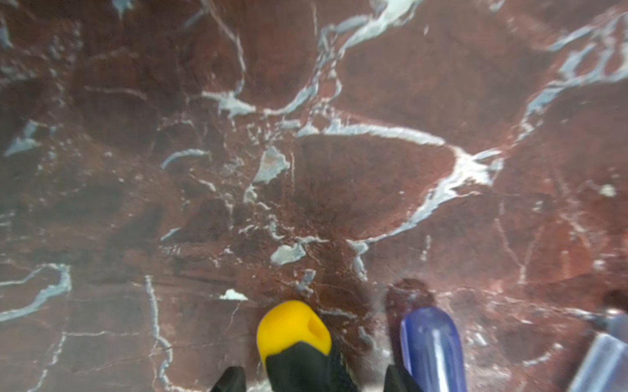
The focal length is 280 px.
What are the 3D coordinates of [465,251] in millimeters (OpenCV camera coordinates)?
(57, 20, 106)

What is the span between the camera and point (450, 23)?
0.105m

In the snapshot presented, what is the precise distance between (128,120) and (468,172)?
4.99 inches

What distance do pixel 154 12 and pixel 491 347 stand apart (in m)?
0.171

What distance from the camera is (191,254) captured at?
0.107 metres

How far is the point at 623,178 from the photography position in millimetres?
106

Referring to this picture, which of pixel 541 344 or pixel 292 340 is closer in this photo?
pixel 292 340

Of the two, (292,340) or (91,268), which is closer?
(292,340)

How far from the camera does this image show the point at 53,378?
0.109m

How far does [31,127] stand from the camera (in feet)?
0.351

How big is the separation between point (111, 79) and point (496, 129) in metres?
0.141

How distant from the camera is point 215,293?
108 mm

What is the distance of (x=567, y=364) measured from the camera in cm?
10.7

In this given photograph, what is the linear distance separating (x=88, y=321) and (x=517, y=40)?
0.617 ft

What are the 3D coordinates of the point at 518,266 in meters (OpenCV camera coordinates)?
(0.078, 0.025, 0.106)

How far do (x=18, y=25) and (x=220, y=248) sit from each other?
10.4 cm

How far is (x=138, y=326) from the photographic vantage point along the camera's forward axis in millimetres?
108

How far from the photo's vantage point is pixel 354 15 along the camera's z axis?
0.105 meters

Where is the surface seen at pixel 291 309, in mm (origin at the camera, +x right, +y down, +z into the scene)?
(-7, 35, 91)

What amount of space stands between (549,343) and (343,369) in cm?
8.3
